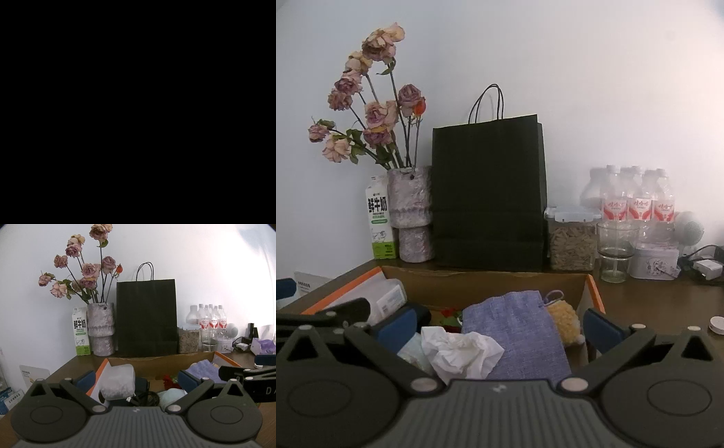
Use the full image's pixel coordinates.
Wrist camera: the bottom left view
The open cardboard box at (155, 363) and the white translucent pack at (119, 381): which one is nearer to the camera? Tell me briefly. The white translucent pack, I think.
Could you estimate how far pixel (222, 337) is from the camera? Tell me briefly. 21.9 in or so.
Pixel (69, 298) vs the milk carton at (80, 336): is the first one farther from the camera? No.
For the red flower at (169, 379) and the black paper bag at (146, 317), which is farther from the camera? Answer in a sentence. The black paper bag is the more distant one.
For this image, determine the depth of pixel (121, 395). Tell me briefly. Estimated at 9.2 in.
Quick one: depth of pixel (121, 253)? Tell me briefly. Roughly 22.6 in from the viewpoint.
does pixel (92, 335) exceed 40 in in distance from the camera No.
